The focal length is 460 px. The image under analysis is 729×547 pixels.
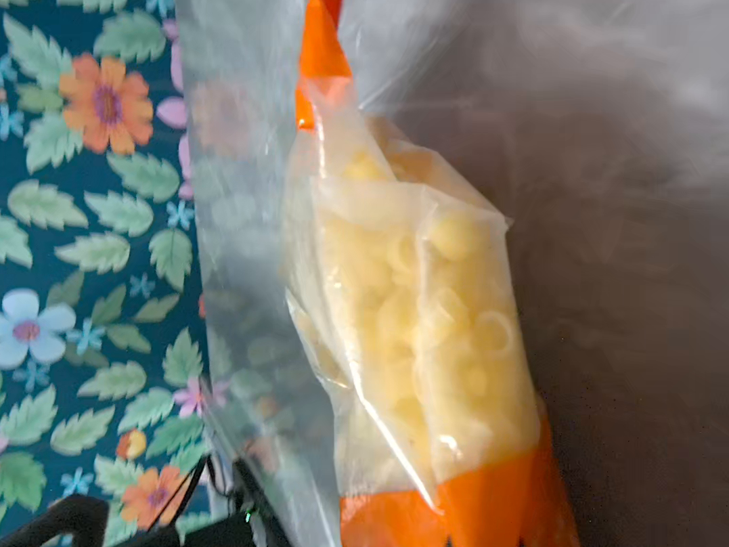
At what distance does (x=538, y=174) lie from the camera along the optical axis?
13.6cm

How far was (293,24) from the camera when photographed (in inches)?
11.65

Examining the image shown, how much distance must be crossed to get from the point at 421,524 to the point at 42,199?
2.235 ft

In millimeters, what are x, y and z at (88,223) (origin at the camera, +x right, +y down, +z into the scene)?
(-329, -57, 679)

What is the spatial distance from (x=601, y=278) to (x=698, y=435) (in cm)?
4.6

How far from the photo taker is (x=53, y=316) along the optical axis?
0.68m

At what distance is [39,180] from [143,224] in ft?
0.35

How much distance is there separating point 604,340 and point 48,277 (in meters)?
0.71

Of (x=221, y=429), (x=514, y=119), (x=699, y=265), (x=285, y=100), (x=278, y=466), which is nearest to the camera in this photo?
(x=699, y=265)

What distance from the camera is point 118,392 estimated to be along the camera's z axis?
2.381ft

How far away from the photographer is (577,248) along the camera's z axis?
0.12 meters

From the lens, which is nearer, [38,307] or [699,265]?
[699,265]

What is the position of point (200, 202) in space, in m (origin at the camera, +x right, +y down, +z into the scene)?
(-0.183, -0.079, 0.611)

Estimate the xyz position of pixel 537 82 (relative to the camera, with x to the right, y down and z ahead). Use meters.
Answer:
(0.054, -0.055, 0.133)

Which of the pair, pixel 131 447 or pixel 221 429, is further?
pixel 131 447

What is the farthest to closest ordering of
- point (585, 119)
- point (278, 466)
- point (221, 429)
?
point (221, 429)
point (278, 466)
point (585, 119)

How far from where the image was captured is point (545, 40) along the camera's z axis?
5.08 inches

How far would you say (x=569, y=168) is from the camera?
4.93 inches

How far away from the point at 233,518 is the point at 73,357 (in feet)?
1.13

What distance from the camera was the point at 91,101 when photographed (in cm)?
65.8

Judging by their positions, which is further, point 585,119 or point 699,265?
point 585,119

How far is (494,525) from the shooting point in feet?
0.26

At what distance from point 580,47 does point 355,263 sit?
3.31 inches
